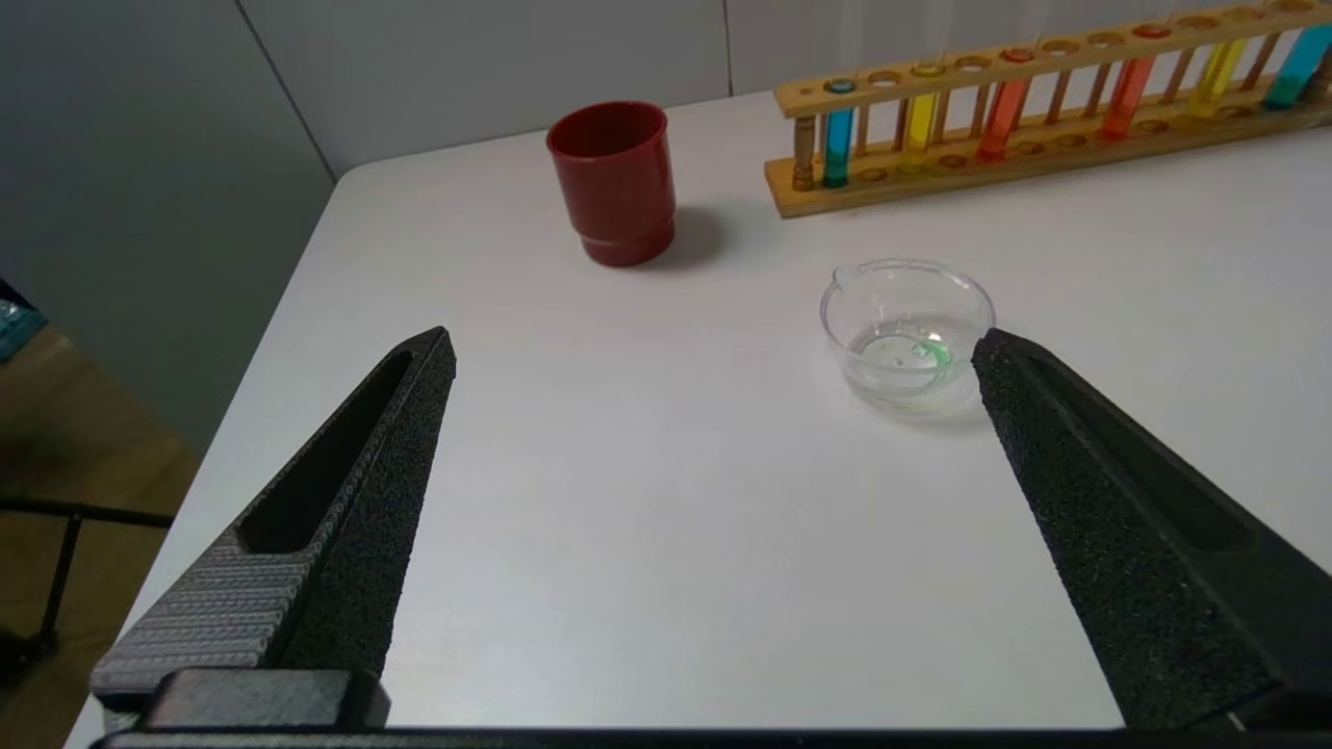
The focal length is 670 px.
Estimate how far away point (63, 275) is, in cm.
74.8
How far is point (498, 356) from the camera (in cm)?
43.5
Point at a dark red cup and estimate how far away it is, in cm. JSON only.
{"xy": [612, 173], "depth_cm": 42.4}
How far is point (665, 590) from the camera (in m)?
0.310
